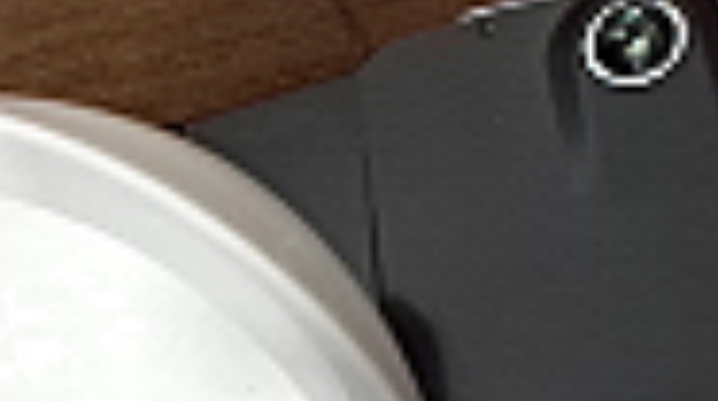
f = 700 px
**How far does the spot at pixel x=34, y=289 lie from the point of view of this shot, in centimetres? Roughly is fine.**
14 cm

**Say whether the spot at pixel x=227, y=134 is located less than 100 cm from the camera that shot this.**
yes

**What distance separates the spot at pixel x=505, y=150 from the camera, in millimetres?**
452 mm

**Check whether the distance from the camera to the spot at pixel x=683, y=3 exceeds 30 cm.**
yes

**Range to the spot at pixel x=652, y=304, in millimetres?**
400 mm

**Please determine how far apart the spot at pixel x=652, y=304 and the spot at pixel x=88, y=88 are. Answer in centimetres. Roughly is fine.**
65 cm

